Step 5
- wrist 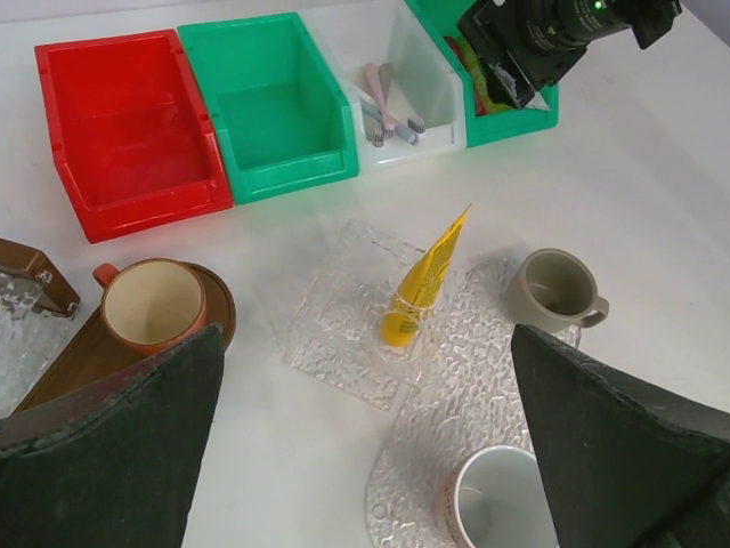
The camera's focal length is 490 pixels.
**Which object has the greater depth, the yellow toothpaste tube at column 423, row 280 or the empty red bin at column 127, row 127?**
empty red bin

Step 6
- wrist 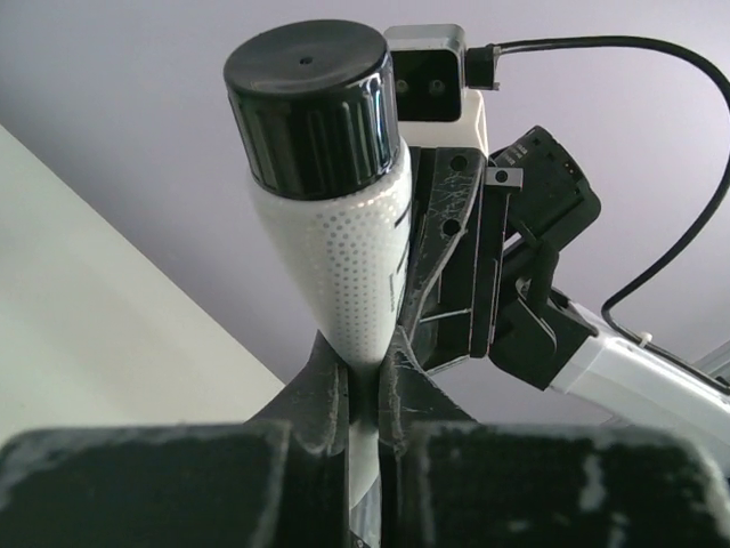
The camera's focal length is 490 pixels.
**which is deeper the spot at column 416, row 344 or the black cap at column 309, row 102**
spot at column 416, row 344

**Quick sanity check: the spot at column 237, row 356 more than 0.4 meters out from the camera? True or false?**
True

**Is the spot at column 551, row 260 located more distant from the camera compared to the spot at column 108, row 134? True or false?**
False

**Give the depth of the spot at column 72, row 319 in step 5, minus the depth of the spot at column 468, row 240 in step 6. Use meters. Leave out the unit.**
0.158

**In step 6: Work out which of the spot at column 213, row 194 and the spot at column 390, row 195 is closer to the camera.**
spot at column 390, row 195

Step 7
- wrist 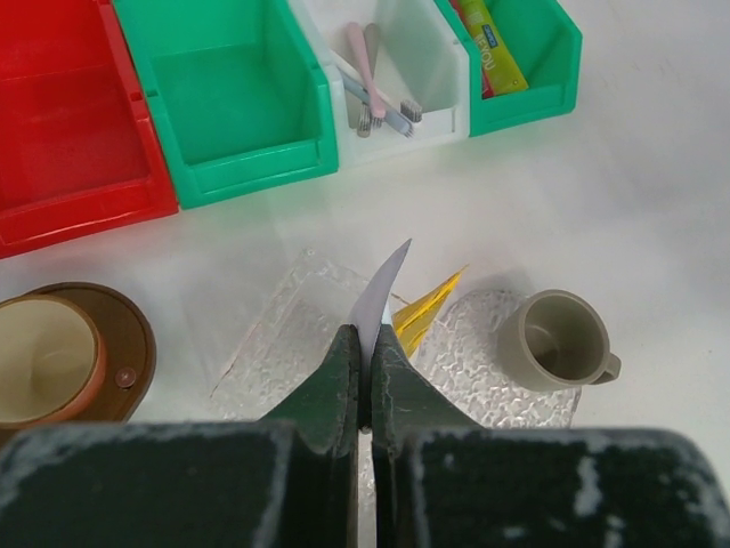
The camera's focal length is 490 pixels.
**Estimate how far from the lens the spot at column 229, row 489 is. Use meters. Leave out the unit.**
0.031

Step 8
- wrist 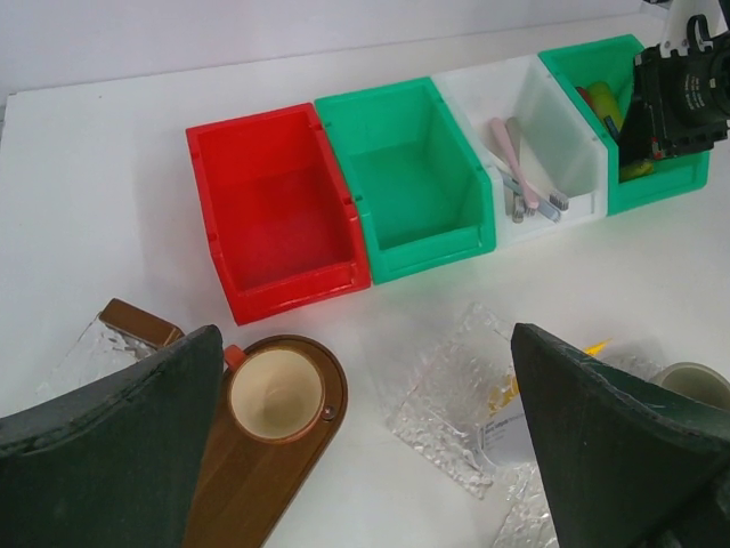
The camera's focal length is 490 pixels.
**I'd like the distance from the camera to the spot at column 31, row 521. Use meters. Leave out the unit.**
0.066

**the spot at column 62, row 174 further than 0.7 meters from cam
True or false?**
False

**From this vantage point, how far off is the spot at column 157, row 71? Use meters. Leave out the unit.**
0.590

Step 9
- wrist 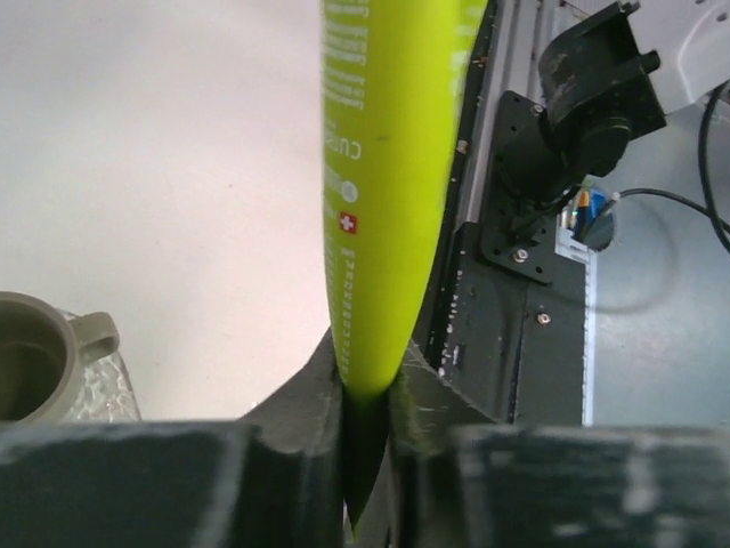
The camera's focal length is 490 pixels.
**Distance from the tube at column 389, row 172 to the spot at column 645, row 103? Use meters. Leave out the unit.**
0.309

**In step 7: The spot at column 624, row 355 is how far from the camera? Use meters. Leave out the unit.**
0.391

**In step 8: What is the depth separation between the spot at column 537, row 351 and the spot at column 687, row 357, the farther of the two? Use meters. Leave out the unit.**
0.305

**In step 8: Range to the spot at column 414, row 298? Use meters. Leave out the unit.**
0.456

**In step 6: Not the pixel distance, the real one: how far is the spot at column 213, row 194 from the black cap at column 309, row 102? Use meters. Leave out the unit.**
0.643

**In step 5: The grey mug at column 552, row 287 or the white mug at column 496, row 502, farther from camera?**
grey mug

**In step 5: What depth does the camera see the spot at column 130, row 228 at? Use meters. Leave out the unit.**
0.411

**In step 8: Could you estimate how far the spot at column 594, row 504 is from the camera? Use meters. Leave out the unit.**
0.095

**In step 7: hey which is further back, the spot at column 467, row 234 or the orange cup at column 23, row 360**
spot at column 467, row 234

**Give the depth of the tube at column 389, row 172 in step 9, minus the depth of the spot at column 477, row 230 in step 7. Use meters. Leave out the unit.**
-0.342

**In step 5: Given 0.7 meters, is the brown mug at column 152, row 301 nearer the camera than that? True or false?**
True

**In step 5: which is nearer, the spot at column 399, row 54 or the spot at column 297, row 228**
spot at column 297, row 228

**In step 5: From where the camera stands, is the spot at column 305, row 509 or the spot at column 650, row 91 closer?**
spot at column 305, row 509

